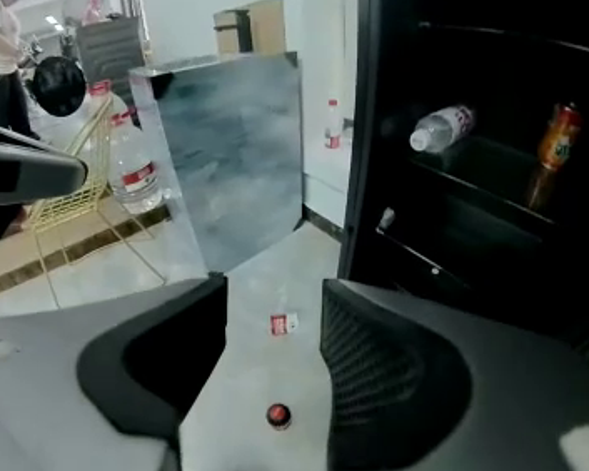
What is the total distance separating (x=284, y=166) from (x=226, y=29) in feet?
1.976

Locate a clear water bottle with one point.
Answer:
[446, 127]

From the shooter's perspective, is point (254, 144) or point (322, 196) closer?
point (254, 144)

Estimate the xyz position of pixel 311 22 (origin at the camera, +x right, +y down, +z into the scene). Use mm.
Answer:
(73, -715, 656)

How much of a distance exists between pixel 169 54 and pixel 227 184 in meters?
1.791

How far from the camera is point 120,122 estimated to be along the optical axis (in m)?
0.955

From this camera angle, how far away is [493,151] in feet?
1.385

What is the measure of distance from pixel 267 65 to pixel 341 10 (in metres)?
0.418

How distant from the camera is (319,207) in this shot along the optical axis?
45.98 inches

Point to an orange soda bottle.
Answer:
[556, 139]

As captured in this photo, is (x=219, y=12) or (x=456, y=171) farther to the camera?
(x=219, y=12)

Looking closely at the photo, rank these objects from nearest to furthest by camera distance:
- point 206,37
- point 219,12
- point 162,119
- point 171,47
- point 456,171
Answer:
point 456,171, point 162,119, point 219,12, point 206,37, point 171,47

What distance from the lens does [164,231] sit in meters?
1.294

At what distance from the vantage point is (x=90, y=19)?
107.1 centimetres

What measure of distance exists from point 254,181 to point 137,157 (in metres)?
0.664

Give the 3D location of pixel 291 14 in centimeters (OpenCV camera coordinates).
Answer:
(0.2, -75.1, 64.5)

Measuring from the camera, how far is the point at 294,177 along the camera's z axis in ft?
3.443

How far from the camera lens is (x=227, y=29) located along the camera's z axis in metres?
0.722

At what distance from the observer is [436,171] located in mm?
377
